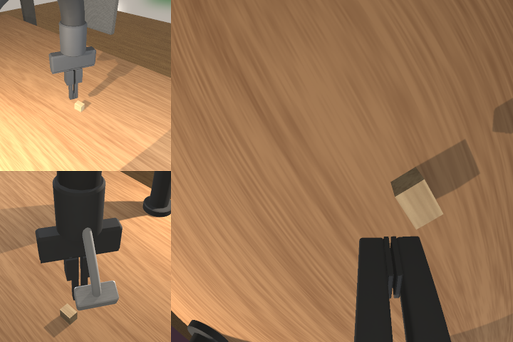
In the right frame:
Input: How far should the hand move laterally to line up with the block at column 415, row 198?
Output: right 2.0 cm
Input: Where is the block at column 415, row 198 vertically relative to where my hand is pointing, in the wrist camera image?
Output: up 0.7 cm
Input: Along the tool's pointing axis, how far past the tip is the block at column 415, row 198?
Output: 3.9 cm
